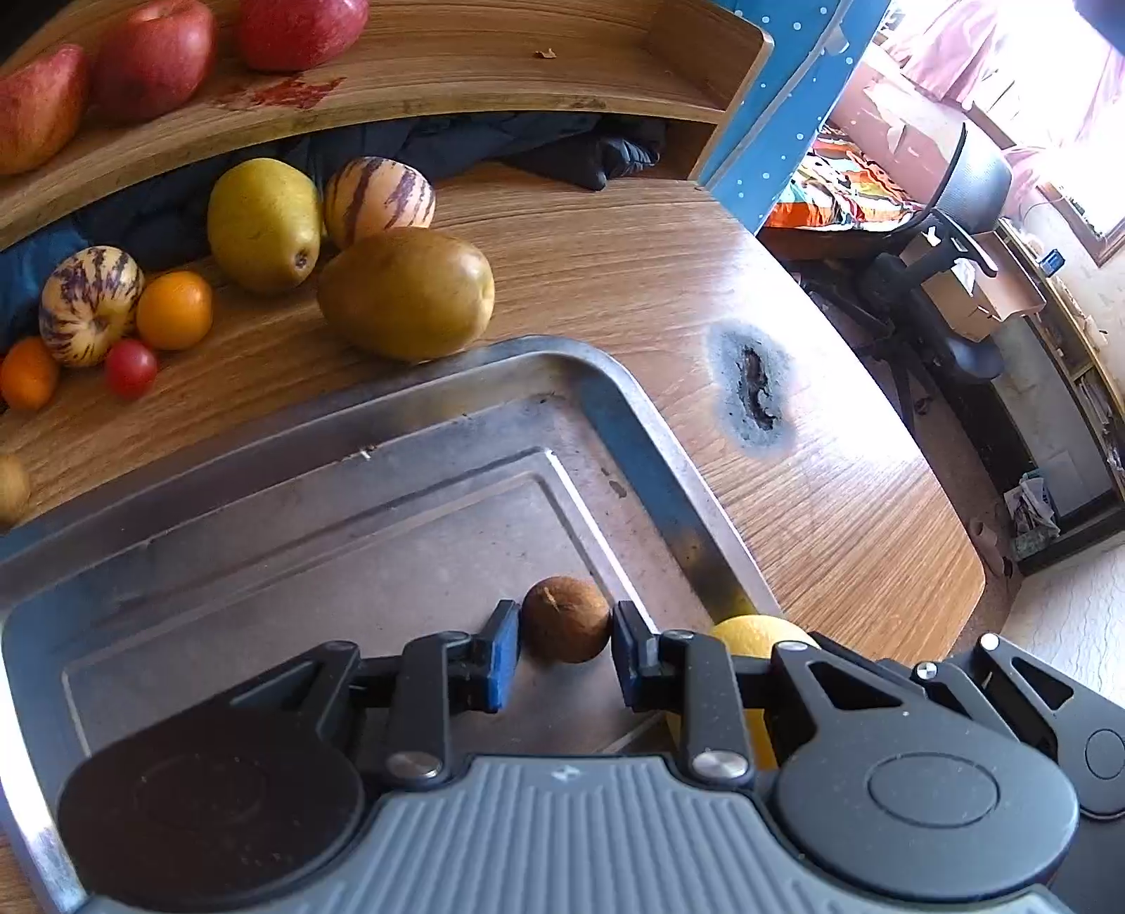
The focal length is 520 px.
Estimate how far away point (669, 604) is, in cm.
19.0
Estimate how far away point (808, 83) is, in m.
0.323
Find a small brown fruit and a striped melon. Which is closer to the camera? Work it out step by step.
Small brown fruit: pixel (564, 620), depth ≈ 14.8 cm
Striped melon: pixel (373, 195), depth ≈ 18.0 cm
Comparison: 14.8 < 18.0
Closer: small brown fruit
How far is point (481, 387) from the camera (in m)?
0.196
